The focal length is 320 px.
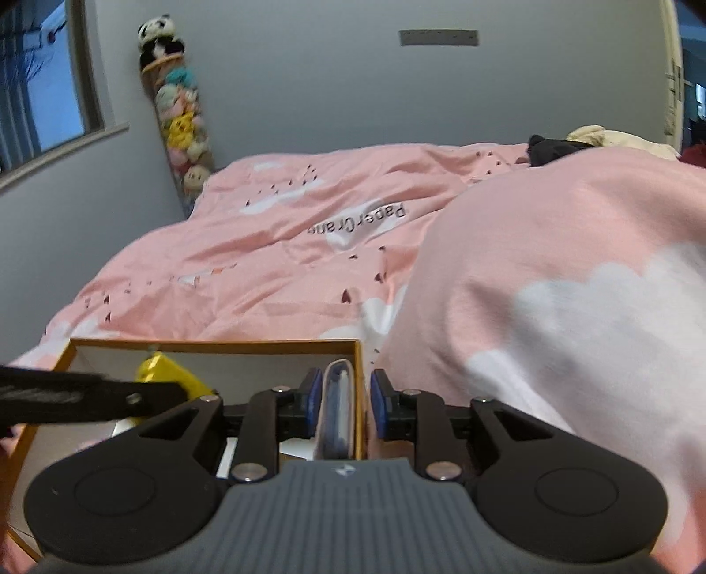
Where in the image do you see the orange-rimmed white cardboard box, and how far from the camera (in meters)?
(212, 342), 0.228 meters

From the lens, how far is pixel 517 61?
1250mm

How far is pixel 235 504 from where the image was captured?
44 mm

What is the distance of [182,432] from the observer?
76 millimetres

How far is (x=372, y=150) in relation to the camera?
0.68 metres

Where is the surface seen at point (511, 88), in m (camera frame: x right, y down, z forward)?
(0.887, -1.114, 1.353)

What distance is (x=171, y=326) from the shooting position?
38.6 centimetres

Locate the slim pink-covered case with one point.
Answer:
(337, 408)

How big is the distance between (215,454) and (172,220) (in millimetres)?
1971

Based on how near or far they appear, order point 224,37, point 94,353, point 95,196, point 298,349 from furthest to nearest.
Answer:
point 224,37, point 95,196, point 94,353, point 298,349

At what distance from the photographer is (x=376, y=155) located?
2.129 feet

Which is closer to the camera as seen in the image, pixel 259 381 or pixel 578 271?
pixel 578 271

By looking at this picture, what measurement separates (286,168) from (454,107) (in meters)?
1.15

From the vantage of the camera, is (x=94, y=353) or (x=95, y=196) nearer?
(x=94, y=353)

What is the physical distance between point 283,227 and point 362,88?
1.33m

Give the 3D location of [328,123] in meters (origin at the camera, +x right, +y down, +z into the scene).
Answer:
(-0.098, -0.930, 1.617)

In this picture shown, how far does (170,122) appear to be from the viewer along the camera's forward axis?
144.9 cm

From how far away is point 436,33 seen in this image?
126.4 centimetres

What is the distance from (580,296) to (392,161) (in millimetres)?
592
